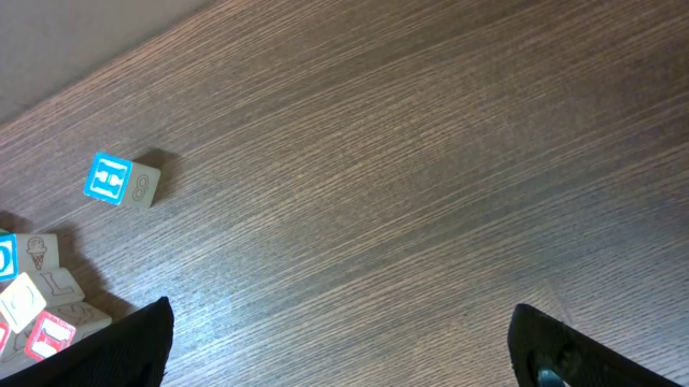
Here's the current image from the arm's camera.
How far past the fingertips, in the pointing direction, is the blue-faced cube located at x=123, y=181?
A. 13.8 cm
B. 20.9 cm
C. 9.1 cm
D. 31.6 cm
A
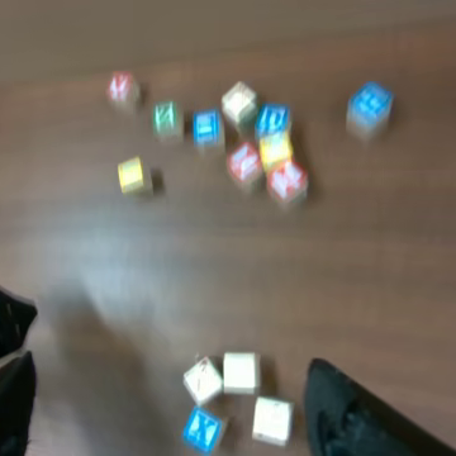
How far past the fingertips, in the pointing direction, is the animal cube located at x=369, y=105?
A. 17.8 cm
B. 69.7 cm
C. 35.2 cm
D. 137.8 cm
C
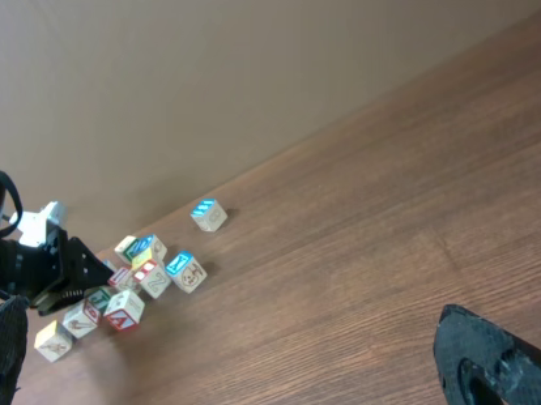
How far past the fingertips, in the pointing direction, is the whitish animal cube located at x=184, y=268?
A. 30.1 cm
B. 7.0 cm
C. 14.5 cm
A
